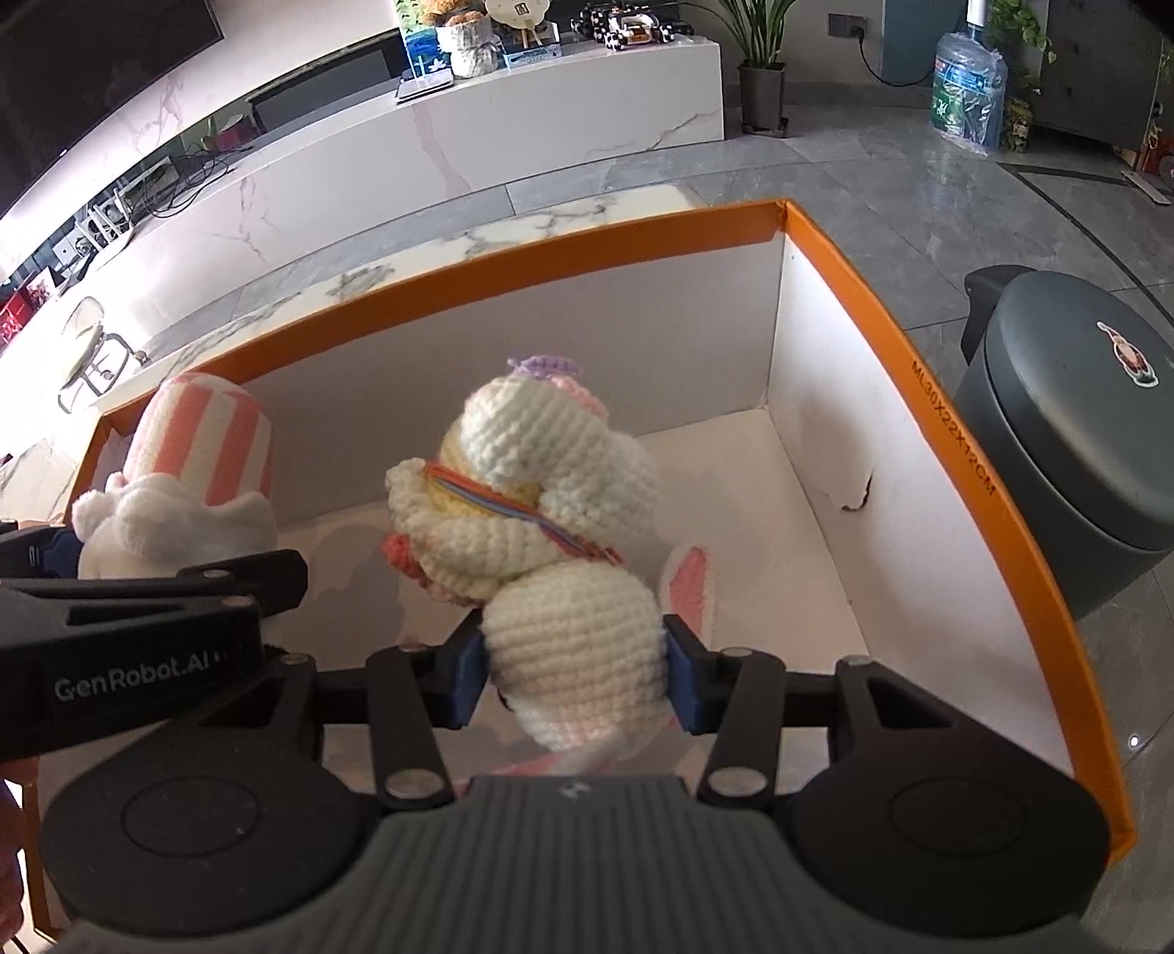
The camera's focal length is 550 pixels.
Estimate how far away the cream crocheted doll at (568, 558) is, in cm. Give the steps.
True size: about 5.2 cm
Edge pixels: (482, 628), (656, 488)
Size in the image = sqrt((656 - 482)^2 + (628 - 488)^2) = 223 px
Distance from the camera = focal length * true size / size in the image = 550 * 5.2 / 223 = 12.8 cm
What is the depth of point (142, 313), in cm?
118.9
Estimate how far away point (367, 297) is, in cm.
16.2
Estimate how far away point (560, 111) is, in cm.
111.2
